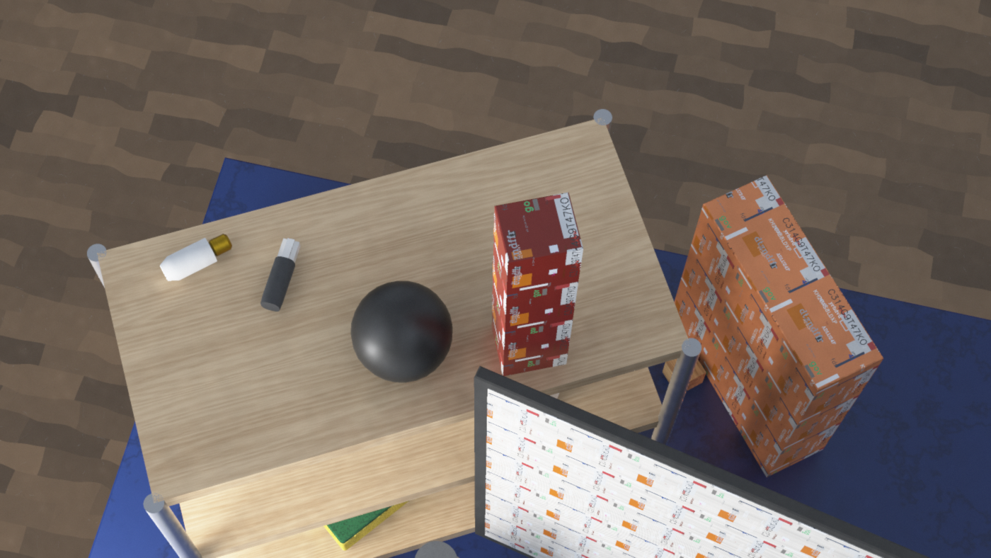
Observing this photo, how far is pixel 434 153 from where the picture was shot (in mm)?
2475

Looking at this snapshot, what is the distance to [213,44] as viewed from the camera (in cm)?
255.3

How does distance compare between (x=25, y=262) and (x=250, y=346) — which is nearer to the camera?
(x=250, y=346)

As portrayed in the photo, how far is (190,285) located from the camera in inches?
42.17

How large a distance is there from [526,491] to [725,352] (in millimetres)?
306

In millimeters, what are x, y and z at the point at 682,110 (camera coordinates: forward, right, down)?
(2511, 300, -270)

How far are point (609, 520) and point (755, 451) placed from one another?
335 millimetres

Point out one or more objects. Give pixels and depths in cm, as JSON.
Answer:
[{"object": "ball", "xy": [401, 331], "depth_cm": 99.0}, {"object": "box", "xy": [534, 282], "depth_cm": 91.1}]

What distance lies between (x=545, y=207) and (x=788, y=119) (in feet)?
5.541

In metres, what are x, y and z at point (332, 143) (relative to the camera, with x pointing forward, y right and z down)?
(2.481, -0.259, -0.215)

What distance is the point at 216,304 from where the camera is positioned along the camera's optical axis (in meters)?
1.066

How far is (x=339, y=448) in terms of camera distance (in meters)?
1.025

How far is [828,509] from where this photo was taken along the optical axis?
1.336m

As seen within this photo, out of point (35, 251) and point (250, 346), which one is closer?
point (250, 346)

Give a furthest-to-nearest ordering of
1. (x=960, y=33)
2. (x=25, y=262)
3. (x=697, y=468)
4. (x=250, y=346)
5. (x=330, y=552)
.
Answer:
(x=960, y=33) > (x=25, y=262) > (x=330, y=552) > (x=250, y=346) > (x=697, y=468)

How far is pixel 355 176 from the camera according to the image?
8.062 ft

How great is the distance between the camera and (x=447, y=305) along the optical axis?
106.7cm

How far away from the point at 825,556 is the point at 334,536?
49.5 cm
